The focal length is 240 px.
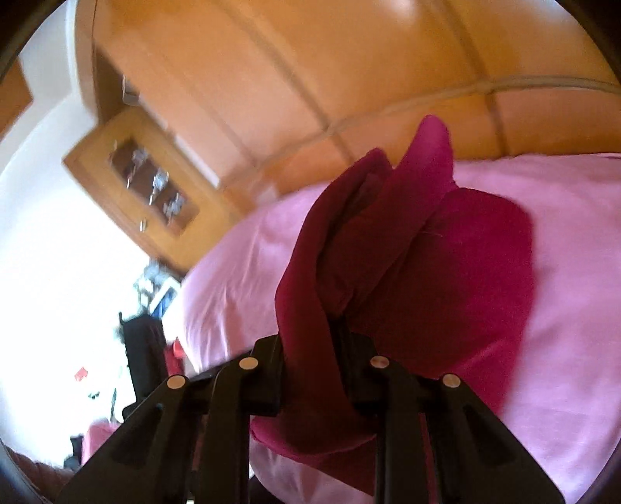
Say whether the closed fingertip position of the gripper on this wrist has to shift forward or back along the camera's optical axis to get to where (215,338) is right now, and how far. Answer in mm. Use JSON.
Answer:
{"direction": "forward", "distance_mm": 273}

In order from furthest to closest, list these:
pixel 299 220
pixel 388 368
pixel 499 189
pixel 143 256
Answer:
pixel 143 256 > pixel 299 220 > pixel 499 189 > pixel 388 368

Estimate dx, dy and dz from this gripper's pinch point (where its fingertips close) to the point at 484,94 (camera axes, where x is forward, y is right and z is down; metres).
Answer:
(0.102, 0.275, -0.295)

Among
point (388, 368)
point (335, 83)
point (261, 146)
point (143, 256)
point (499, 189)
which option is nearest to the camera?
point (388, 368)

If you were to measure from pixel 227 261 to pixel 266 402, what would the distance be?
2.008 feet

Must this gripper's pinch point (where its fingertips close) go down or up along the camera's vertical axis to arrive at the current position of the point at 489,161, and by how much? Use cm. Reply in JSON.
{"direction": "up", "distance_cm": 19.0}

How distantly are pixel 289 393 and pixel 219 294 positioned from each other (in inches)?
19.53

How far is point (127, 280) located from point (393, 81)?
2.452 m

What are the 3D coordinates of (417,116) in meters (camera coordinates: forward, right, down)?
(0.349, 0.196, -0.257)

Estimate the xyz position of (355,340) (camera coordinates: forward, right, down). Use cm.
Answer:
(8.9, 1.8, 3.2)

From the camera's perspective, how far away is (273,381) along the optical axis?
69mm

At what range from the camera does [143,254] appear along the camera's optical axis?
1917mm

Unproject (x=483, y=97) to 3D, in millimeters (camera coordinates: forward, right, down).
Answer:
(238, 276, -255)

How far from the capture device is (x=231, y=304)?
454mm

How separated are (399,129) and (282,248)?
1.100 ft

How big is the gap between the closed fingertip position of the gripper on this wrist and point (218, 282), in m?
0.504

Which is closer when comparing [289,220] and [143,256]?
[289,220]

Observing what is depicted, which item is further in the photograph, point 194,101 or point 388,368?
point 194,101

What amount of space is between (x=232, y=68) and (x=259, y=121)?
0.566 feet

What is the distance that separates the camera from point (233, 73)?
0.443 metres

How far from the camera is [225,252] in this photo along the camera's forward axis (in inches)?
27.61

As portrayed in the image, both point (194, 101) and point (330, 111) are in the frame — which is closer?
point (330, 111)

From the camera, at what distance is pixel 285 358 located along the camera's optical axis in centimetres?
8.2

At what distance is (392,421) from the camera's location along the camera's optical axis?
48 millimetres

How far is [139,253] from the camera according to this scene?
189.2 centimetres

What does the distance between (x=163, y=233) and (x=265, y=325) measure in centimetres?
222.5

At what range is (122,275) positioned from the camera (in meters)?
1.770
